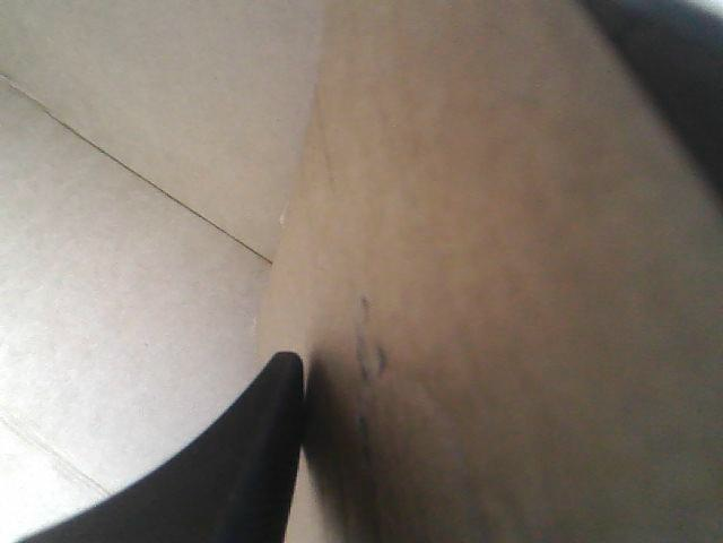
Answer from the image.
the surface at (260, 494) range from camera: 76 mm
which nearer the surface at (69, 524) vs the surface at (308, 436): The surface at (69, 524)
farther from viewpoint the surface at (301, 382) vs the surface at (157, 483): The surface at (301, 382)
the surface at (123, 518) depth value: 62 mm
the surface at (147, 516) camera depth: 63 mm
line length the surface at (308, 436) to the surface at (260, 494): 48 mm
